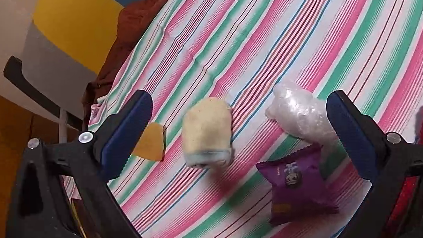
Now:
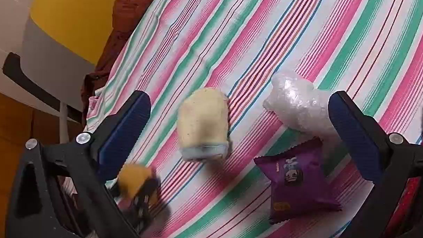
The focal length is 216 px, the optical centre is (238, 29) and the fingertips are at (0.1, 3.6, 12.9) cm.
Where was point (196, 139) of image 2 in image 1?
[200, 145]
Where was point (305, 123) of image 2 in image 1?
[305, 129]
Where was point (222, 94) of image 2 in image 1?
[225, 104]
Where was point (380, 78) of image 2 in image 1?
[375, 88]
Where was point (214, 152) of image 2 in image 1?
[217, 157]
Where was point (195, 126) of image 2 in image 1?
[199, 133]
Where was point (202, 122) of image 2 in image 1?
[206, 130]
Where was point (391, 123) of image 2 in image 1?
[387, 128]
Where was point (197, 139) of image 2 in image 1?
[201, 146]
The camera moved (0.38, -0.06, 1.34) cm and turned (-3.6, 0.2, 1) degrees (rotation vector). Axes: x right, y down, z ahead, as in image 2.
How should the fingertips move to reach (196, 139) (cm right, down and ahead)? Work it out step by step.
In image 1: (200, 145)
Lens distortion: too large to triangulate
Depth by eye ≈ 18.3 cm
Right of the camera ≈ -4.0 cm
Down from the camera ≈ 10.4 cm
Offset = (right, down, depth) - fingertips = (-4.0, 10.4, 18.3) - (0.1, 3.6, 12.9) = (-4.1, 6.8, 5.4) cm
Would the fingertips close on that exact spot? no
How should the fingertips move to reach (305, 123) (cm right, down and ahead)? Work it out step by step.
In image 1: (305, 129)
Lens distortion: too large to triangulate
Depth by eye ≈ 13.9 cm
Right of the camera ≈ 4.8 cm
Down from the camera ≈ 6.8 cm
Offset = (right, down, depth) - fingertips = (4.8, 6.8, 13.9) - (0.1, 3.6, 12.9) = (4.7, 3.2, 1.0) cm
Would the fingertips close on that exact spot? no
